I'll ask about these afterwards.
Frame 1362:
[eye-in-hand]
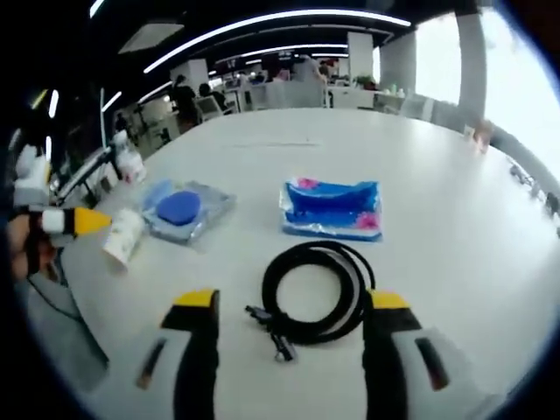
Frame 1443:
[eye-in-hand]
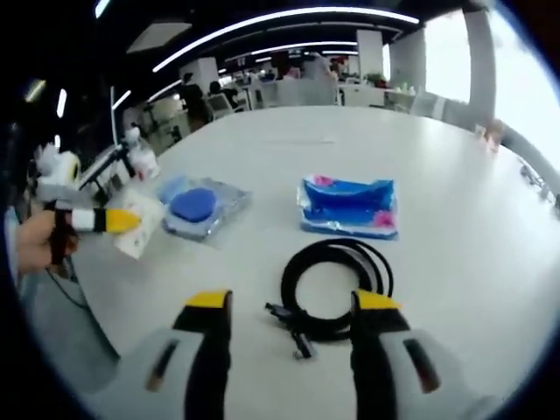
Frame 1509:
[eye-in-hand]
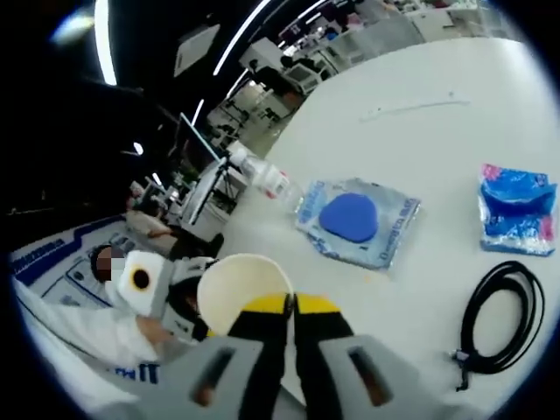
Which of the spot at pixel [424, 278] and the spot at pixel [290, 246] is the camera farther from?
the spot at pixel [290, 246]

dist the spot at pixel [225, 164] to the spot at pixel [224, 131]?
523.1 centimeters

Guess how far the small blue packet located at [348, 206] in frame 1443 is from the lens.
24.0 centimeters

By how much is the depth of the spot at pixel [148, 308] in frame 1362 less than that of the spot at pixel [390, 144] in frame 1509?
13.6 centimeters

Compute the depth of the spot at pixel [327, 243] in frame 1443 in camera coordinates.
20.5 centimeters

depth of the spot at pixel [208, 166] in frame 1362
42.1 centimeters

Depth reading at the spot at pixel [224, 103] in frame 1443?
234.9 centimeters

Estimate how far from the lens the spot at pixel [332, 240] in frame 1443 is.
20.6 centimeters

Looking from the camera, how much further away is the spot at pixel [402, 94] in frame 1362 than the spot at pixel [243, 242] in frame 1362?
185.5 centimeters

